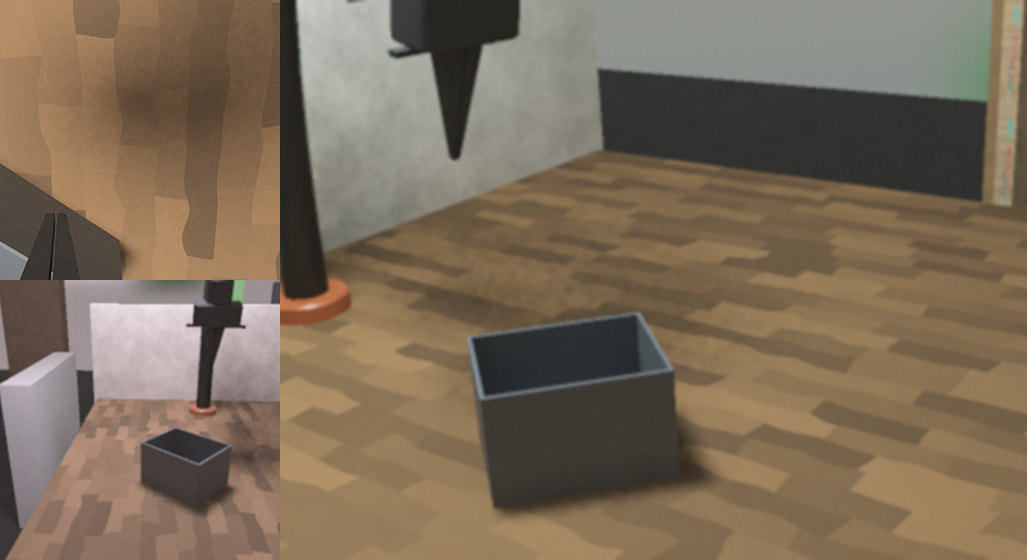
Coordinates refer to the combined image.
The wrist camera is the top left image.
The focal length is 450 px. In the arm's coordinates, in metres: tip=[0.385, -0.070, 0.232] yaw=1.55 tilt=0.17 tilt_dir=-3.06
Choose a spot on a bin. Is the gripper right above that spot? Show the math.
Bin: pixel (11, 227)
Going straight down, the gripper lands at: (78, 61)
Gap right in the image ≈ -0.046 m
Gap up in the image ≈ -0.105 m
Image right, in the arm's axes = (cos(yaw), sin(yaw)) = (cos(1.55), sin(1.55)) = (0.021, 1.000)
Image up, in the arm's axes = (-sin(yaw), cos(yaw)) = (-1.000, 0.021)
Move = gap right · image right + gap up · image up = -0.046 · (0.021, 1.000) + (-0.105) · (-1.000, 0.021) = (0.104, -0.048) m
Target = tip + move = (0.385, -0.070) + (0.104, -0.048) = (0.489, -0.118) m
Distance to move = √(0.104² + (-0.048)²) = 0.115 m
Lined up (within 0.02 m)? 0.115 ≥ 0.02, so no
